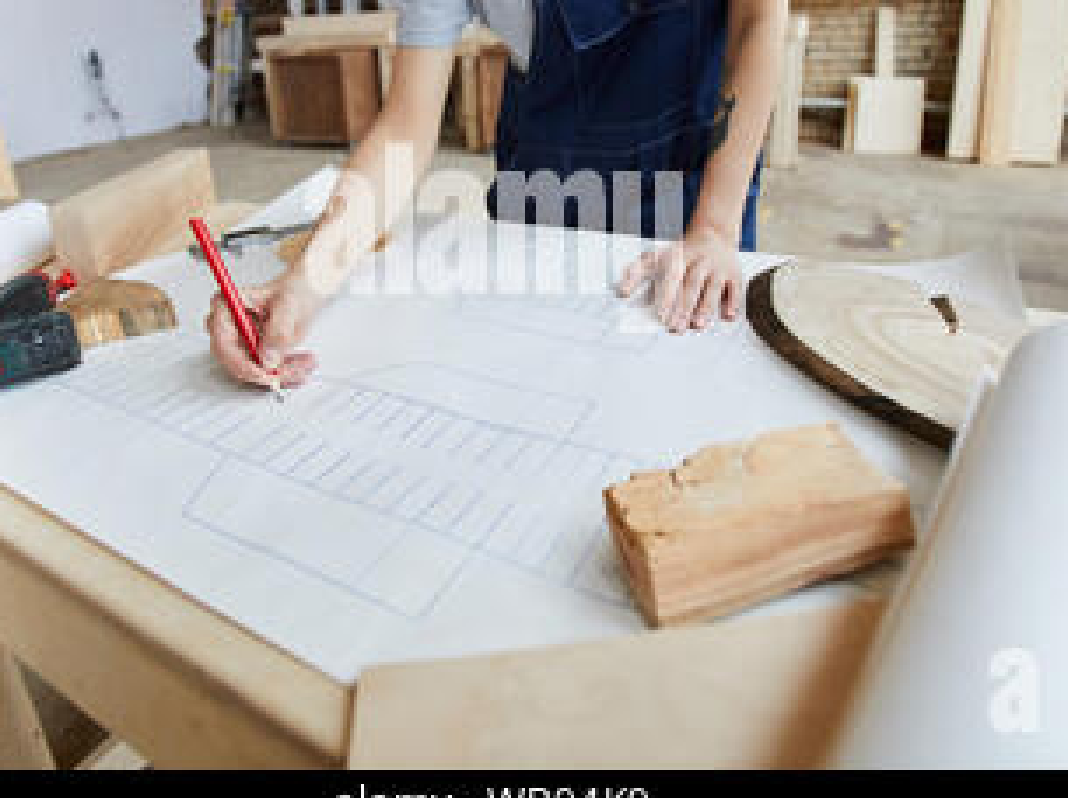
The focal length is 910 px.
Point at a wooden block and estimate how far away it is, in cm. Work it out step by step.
Pixel: (754, 523)
Edges: (621, 554), (905, 488)
Span in the image = sqrt((905 - 621)^2 + (554 - 488)^2) = 292 px
Physical span: about 17.0 cm
Depth = focal length * physical span / span in the image = 910 * 17.0 / 292 = 53.0 cm
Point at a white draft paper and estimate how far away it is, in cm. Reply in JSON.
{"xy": [404, 453], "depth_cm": 69.7}
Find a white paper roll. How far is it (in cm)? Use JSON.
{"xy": [1045, 575], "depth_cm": 42.2}
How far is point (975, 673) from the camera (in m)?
0.398
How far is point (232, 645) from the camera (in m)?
0.531
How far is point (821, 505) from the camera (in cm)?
53.3
